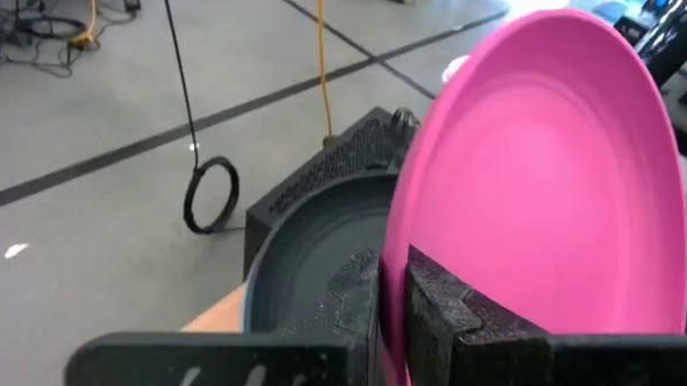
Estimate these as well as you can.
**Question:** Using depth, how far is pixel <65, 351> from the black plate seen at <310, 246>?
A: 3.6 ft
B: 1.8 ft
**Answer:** A

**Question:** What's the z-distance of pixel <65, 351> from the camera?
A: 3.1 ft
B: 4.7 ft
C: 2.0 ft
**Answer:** A

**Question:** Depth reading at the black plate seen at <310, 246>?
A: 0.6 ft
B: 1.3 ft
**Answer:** A

